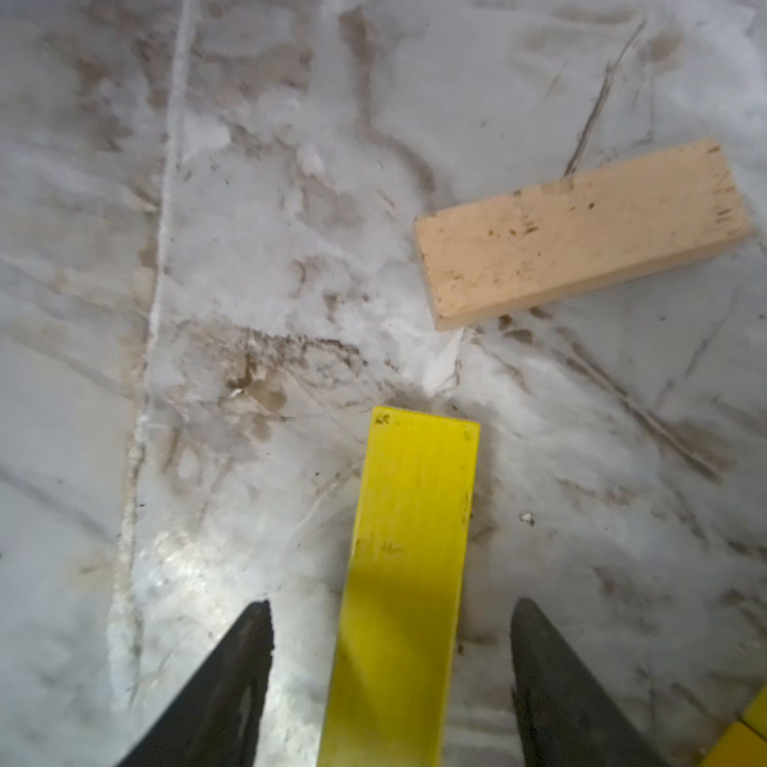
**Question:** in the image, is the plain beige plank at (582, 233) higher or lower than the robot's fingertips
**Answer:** higher

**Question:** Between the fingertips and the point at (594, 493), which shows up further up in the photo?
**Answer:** the point at (594, 493)

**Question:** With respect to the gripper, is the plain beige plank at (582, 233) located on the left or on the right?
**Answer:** right

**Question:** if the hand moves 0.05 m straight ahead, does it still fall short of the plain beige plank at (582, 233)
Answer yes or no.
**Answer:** yes

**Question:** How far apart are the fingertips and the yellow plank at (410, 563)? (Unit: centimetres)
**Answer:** 1.6 cm

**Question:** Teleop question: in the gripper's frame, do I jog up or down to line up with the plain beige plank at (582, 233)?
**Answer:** up

